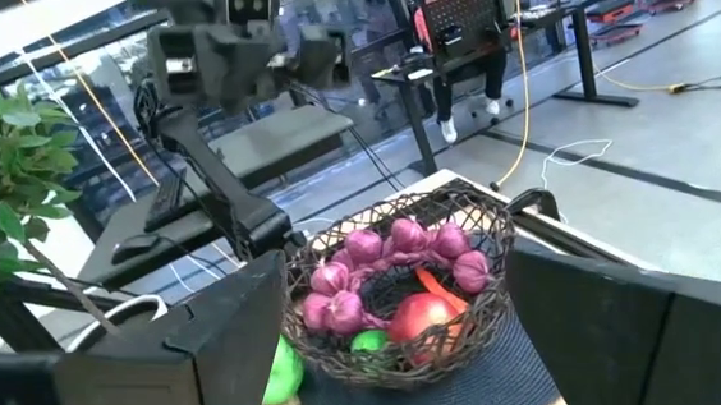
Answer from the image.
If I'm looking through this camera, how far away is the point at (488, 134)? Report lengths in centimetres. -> approximately 324.0 centimetres
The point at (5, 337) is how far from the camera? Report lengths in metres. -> approximately 0.581 metres
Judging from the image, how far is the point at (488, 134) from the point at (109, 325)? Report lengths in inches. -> approximately 121.7 inches
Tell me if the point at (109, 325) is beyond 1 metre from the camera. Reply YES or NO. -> NO
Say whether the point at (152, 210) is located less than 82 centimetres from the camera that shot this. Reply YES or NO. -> NO
